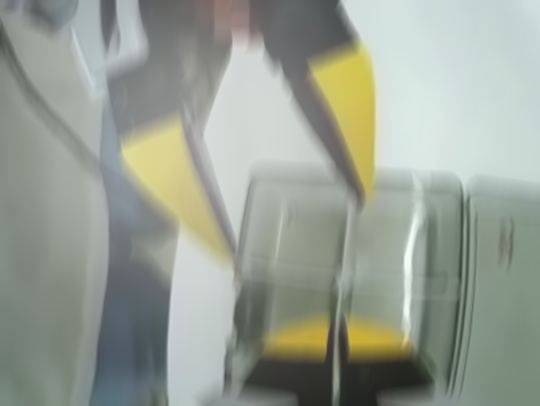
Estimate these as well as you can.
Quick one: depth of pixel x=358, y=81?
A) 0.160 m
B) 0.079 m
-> B) 0.079 m
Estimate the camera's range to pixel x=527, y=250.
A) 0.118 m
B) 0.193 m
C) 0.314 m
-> A) 0.118 m
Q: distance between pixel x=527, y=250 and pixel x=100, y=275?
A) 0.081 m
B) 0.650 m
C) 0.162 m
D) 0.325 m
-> D) 0.325 m
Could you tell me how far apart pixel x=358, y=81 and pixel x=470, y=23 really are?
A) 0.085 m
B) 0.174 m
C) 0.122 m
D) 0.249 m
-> D) 0.249 m
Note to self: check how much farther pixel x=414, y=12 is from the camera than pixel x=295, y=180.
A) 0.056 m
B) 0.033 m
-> A) 0.056 m
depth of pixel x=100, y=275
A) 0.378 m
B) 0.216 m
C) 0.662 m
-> B) 0.216 m
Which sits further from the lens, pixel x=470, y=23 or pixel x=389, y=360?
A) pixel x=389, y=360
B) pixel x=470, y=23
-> B) pixel x=470, y=23
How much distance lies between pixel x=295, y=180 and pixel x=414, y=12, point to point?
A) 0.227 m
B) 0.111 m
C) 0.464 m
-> A) 0.227 m
